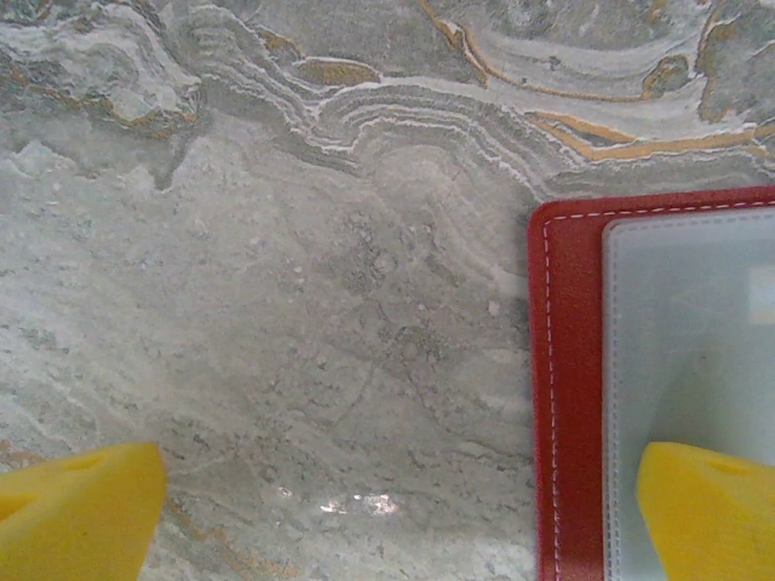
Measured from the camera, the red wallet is 4 in away.
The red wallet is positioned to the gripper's right.
